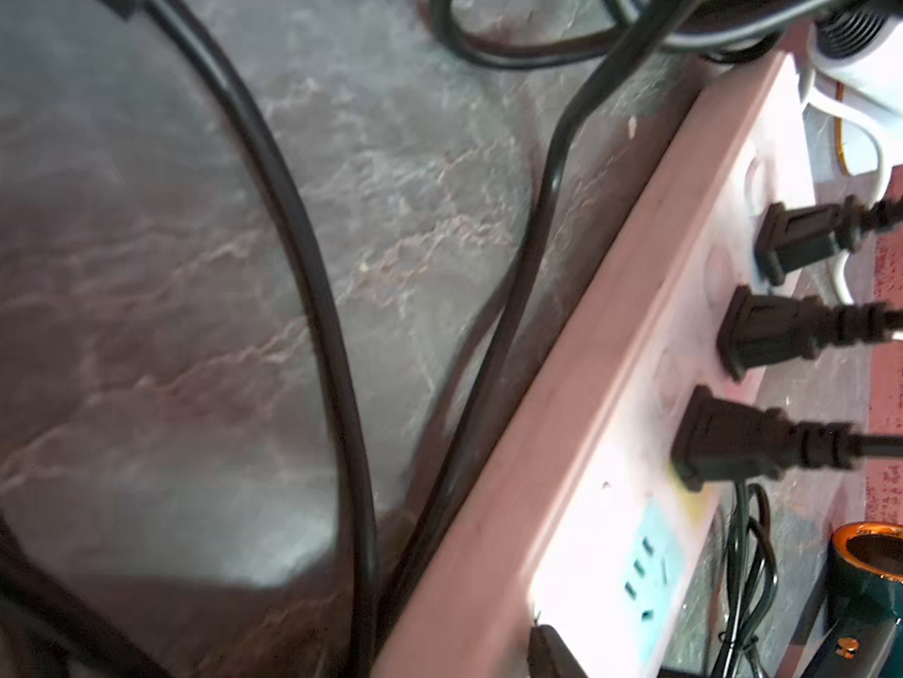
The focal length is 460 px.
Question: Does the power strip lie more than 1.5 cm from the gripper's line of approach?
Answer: Yes.

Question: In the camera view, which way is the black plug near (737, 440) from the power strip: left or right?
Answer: Right.

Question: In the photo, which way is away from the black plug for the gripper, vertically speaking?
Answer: Down.

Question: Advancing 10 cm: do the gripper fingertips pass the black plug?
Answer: Yes.

